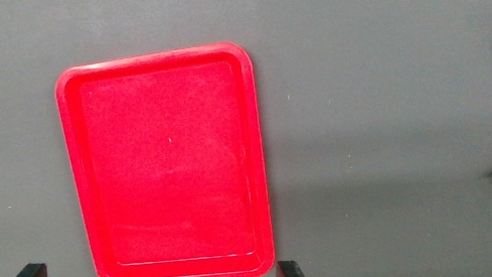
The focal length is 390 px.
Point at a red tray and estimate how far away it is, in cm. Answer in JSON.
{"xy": [161, 126], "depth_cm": 54.6}
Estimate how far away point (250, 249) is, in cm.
57.4
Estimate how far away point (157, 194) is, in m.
0.570
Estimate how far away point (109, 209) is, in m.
0.583
